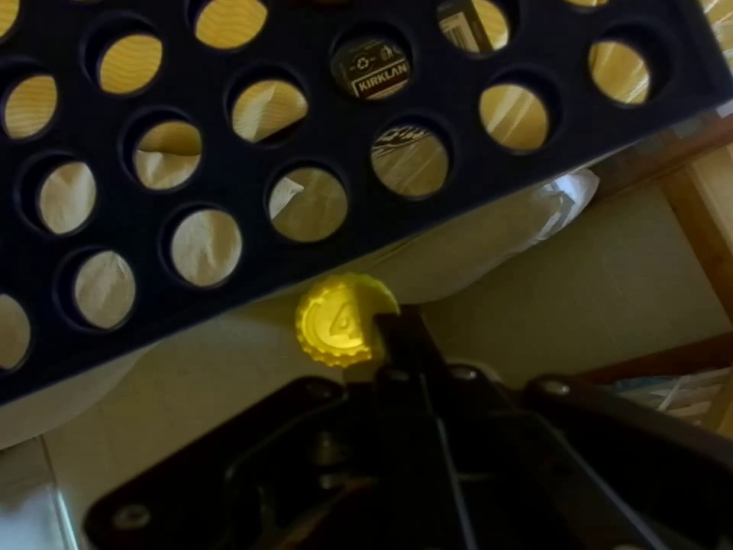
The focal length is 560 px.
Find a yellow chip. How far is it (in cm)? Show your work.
Position in the image: (338, 321)
Endpoints: (325, 364), (368, 275)
Span in the image = √((368 - 325)² + (364 - 275)²) = 99 px
Real span ≈ 3.1 cm
Depth = focal length · real span / span in the image = 560 · 3.1 / 99 = 17.5 cm
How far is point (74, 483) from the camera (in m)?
1.22
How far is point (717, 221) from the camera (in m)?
1.43
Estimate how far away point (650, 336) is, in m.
1.56
